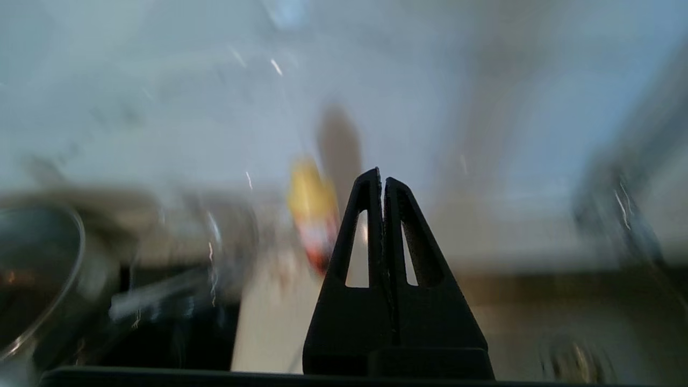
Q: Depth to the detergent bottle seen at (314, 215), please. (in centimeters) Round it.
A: 38 cm.
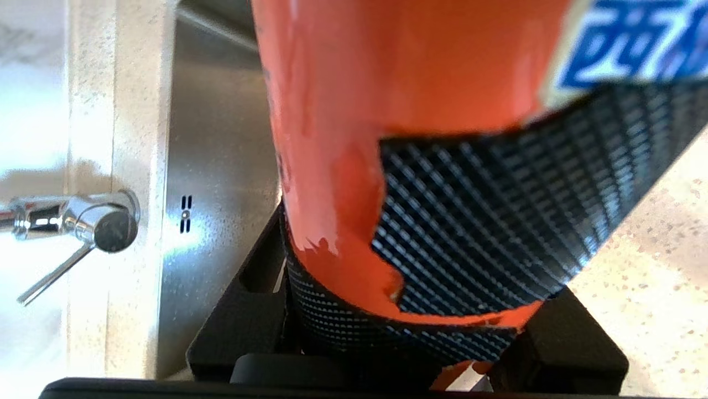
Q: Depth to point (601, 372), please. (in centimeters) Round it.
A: 7 cm.
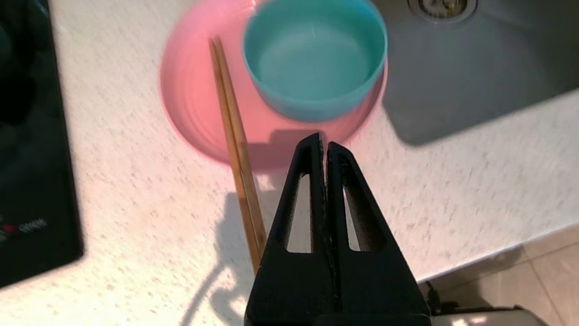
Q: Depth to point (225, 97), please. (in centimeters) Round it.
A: 31 cm.
